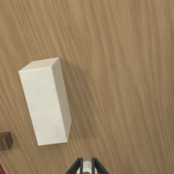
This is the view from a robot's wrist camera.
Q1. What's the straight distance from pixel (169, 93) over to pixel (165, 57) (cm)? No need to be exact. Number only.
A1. 7

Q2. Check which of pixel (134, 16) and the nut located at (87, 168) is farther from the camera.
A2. nut located at (87, 168)

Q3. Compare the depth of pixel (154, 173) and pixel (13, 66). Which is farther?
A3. pixel (154, 173)

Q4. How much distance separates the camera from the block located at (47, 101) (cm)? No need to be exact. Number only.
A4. 29

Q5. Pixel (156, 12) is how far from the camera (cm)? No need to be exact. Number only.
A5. 32

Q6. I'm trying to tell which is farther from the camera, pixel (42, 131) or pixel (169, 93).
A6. pixel (169, 93)

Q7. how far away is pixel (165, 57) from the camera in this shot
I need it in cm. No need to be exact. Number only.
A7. 34

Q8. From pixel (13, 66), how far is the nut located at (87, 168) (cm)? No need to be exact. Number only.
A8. 24

